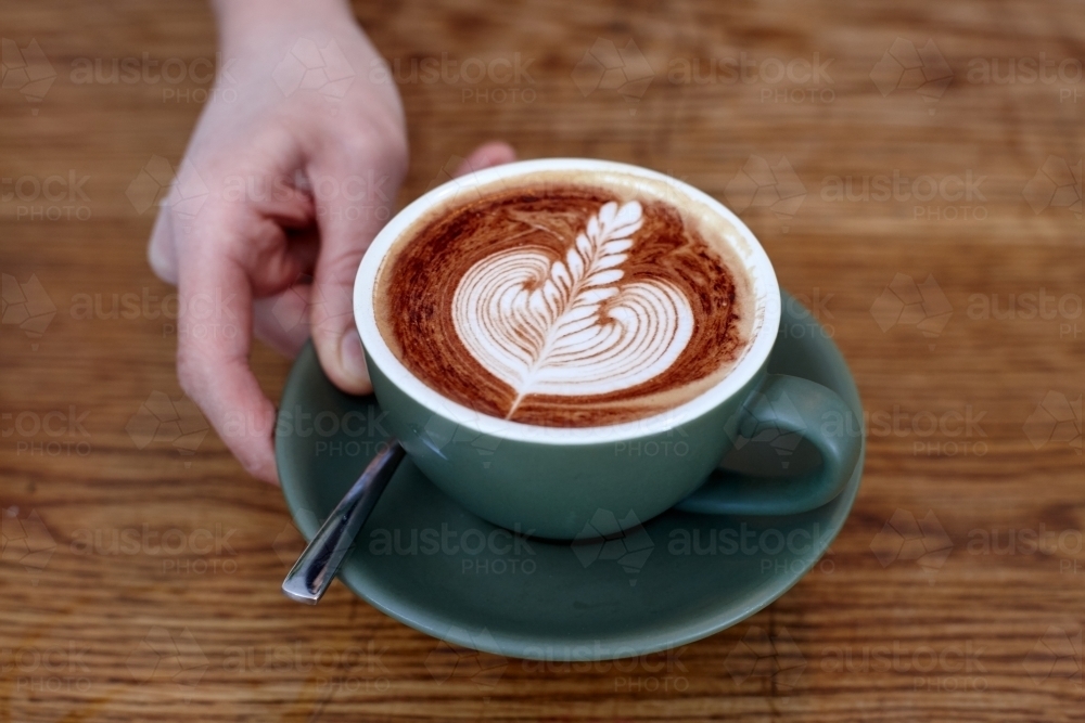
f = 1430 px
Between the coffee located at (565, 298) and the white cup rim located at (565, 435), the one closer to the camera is the white cup rim.
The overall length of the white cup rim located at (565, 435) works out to 10cm.
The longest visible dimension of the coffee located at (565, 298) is 9cm.
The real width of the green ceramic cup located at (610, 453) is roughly 8cm.
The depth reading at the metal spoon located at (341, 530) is 33cm.
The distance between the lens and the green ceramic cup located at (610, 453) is 31cm.
